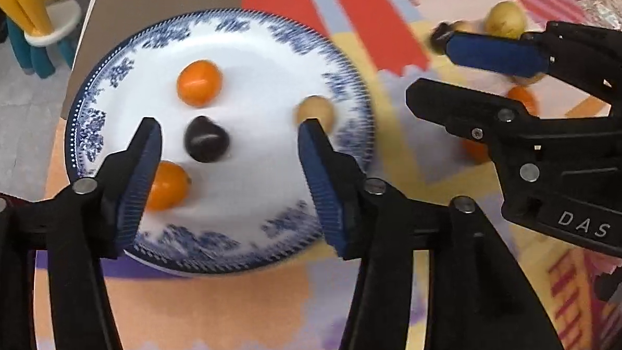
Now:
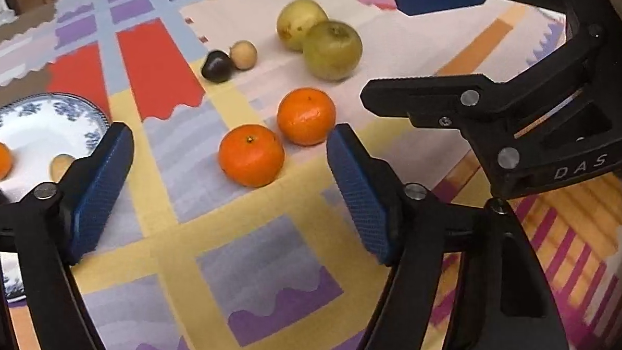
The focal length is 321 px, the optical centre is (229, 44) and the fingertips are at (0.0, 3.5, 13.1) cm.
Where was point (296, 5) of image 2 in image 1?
[506, 5]
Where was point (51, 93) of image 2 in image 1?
[254, 12]
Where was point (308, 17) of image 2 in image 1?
[517, 21]
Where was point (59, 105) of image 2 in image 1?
[277, 30]
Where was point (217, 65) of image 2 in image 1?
[447, 38]
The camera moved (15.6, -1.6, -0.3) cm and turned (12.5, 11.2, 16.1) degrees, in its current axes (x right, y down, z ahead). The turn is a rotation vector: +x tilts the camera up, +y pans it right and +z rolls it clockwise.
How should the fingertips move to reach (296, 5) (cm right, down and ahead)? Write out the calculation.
Same point in image 1: (506, 5)
Lens distortion: too large to triangulate
Estimated depth ≈ 28.7 cm
Right of the camera = (x − centre x) × depth / focal length = (296 − 229) × 28.7 / 321 = 6.0 cm
Down from the camera = (y − centre y) × depth / focal length = (5 − 44) × 28.7 / 321 = -3.5 cm
From the fingertips = (right, down, depth) − fingertips = (6.0, -3.5, 28.7) − (0.0, 3.5, 13.1) = (6.0, -7.0, 15.6) cm
Would closing now pinch that exact spot? no
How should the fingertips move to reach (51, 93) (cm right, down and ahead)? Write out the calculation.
Same point in image 1: (254, 12)
Lens distortion: too large to triangulate
Estimated depth ≈ 28.8 cm
Right of the camera ≈ -18.1 cm
Down from the camera ≈ 5.0 cm
From the fingertips = (right, down, depth) − fingertips = (-18.1, 5.0, 28.8) − (0.0, 3.5, 13.1) = (-18.1, 1.5, 15.7) cm
Would closing now pinch that exact spot? no
